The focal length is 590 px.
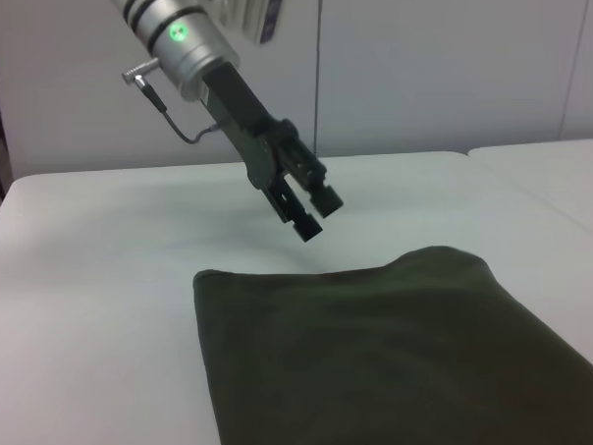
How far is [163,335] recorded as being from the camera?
444 millimetres

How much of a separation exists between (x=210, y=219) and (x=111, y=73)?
27.6 centimetres

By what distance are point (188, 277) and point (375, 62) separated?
46.4cm

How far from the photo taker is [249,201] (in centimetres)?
68.5

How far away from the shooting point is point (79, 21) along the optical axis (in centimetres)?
74.2

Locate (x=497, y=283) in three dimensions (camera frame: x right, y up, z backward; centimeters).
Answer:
(16.8, -5.1, -50.1)

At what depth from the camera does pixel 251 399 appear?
36.4 cm

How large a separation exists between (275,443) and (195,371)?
9.7 cm

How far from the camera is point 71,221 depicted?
24.84 inches

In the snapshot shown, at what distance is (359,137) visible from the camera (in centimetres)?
87.8

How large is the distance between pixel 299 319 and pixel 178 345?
9.1cm

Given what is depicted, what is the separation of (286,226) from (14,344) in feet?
0.927

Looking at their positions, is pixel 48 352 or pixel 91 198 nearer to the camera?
pixel 48 352

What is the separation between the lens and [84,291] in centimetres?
50.1

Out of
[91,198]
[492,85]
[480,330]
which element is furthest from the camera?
[492,85]

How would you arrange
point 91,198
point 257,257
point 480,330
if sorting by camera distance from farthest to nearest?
point 91,198 → point 257,257 → point 480,330

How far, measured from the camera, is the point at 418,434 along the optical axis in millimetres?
340

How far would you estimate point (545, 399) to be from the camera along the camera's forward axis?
37.1 centimetres

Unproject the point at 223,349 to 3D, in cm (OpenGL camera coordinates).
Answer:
(-5.0, -8.7, -40.7)

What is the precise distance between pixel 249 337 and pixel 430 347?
0.127m

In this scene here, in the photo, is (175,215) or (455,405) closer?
(455,405)

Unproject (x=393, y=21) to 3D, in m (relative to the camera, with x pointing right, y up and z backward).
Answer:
(0.132, 0.275, -0.819)

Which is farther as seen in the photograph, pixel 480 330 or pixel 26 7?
pixel 26 7
